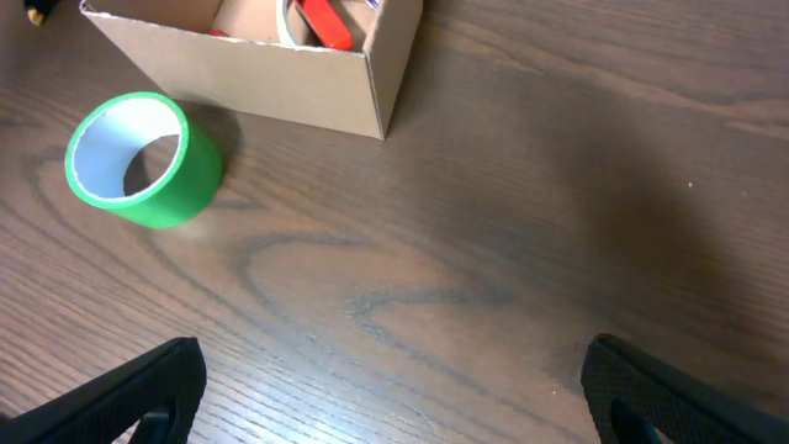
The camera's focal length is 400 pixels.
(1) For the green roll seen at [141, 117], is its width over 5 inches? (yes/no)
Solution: no
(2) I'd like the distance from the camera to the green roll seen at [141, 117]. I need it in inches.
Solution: 11.9 inches
